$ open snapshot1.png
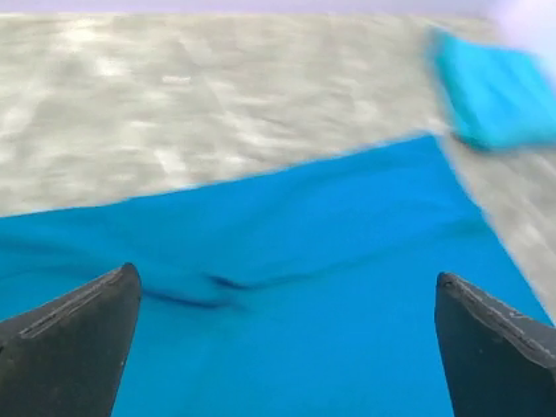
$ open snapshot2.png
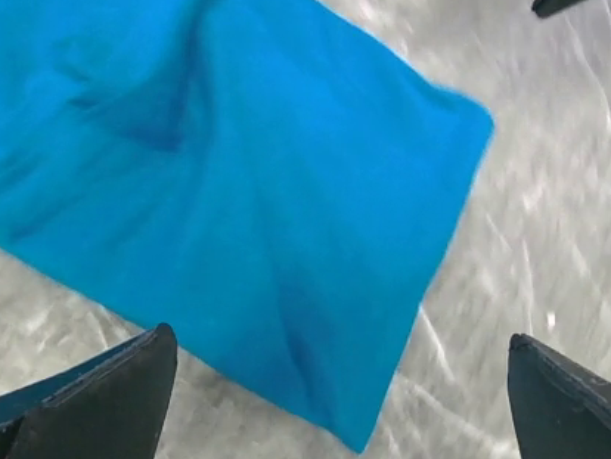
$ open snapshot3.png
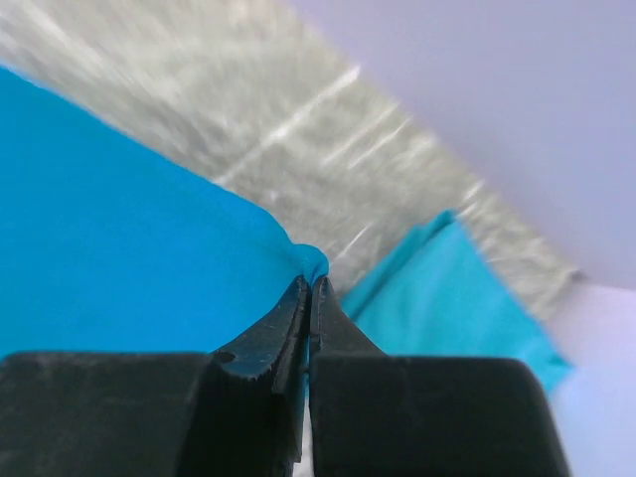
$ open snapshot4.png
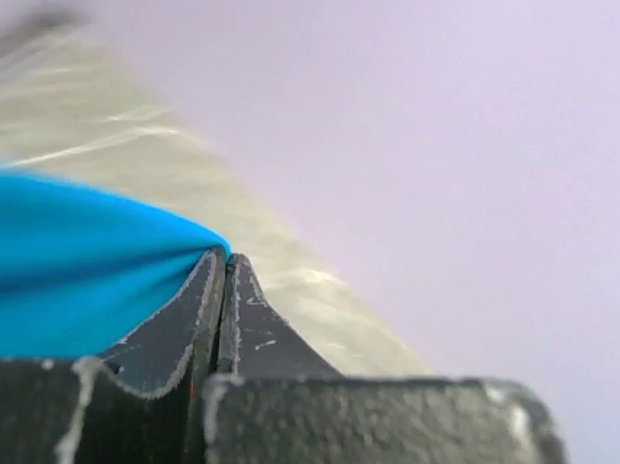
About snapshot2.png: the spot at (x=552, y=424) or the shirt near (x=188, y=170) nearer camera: spot at (x=552, y=424)
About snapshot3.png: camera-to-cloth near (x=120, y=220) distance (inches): 8.8
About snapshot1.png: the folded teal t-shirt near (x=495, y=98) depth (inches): 29.1
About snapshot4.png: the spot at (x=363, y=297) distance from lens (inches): 32.1
